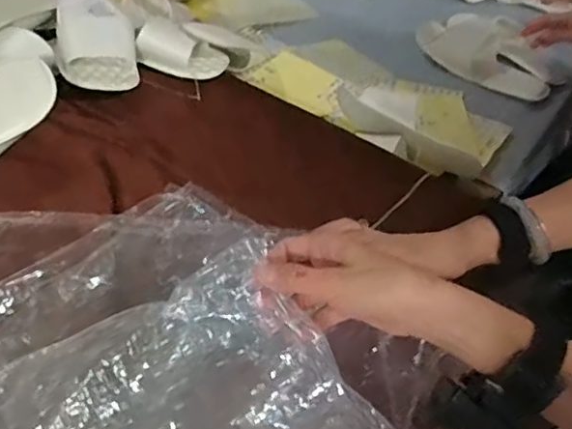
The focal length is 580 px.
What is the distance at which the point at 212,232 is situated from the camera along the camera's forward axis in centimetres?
60.1

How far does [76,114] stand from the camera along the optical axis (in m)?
0.737

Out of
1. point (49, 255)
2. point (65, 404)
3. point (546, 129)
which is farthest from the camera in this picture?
point (546, 129)

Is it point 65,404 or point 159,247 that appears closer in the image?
point 65,404

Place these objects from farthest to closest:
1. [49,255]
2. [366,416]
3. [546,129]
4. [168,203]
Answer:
[546,129] → [168,203] → [49,255] → [366,416]

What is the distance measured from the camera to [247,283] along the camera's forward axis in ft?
1.420

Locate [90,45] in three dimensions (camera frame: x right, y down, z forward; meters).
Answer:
(-0.269, -0.232, 0.794)

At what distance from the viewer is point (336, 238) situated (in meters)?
0.426

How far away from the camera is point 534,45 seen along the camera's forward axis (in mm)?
1162

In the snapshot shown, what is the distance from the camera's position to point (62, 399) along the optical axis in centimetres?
35.9

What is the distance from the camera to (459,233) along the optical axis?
51.1 cm

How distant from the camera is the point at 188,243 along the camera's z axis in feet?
1.934

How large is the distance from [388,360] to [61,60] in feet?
1.916

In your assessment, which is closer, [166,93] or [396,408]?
[396,408]

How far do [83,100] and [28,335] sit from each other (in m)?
0.369

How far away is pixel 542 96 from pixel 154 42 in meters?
0.692

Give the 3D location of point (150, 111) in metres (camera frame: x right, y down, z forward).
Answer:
(-0.180, -0.136, 0.764)

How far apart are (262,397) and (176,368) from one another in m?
0.074

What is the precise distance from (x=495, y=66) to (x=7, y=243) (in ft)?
3.057

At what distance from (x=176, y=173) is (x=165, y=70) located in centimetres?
20.1

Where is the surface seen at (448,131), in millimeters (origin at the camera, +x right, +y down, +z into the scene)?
(277, -140, 974)

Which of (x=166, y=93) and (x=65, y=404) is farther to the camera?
(x=166, y=93)

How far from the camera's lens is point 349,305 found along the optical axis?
1.323ft
